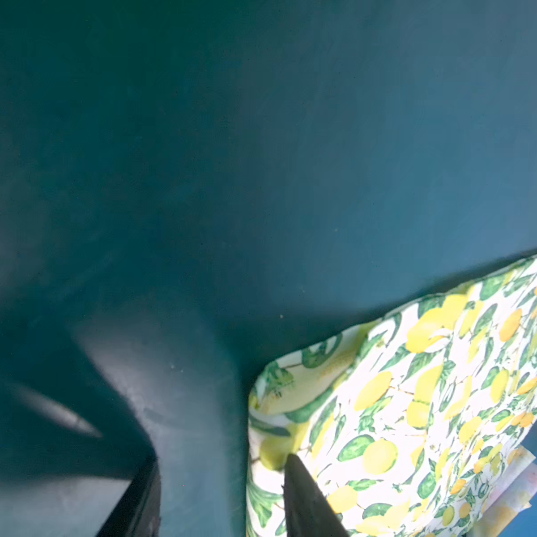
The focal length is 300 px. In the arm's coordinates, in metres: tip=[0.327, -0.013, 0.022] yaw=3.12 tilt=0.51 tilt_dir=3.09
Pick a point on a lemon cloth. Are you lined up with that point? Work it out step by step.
Lemon cloth: at (405, 407)
Spot straight below the gripper: (214, 430)
Gap right in the picture ≈ 0.102 m
Gap up in the picture ≈ -0.037 m (measured parallel to the ground, though from here the point appears above the landing spot)
Picture right, in the arm's axes = (cos(yaw), sin(yaw)) = (cos(3.12), sin(3.12)) = (-1.000, 0.022)
Picture up, in the arm's axes = (-sin(yaw), cos(yaw)) = (-0.022, -1.000)
Move = gap right * picture right + gap up * picture up = 0.102 * (-1.000, 0.022) + (-0.037) * (-0.022, -1.000) = (-0.101, 0.039) m
New position = tip + move = (0.327, -0.013) + (-0.101, 0.039) = (0.226, 0.026) m
Distance to move = sqrt((-0.101)^2 + 0.039^2) = 0.108 m
Lined up (within 0.02 m)? 0.108 >= 0.02, so no
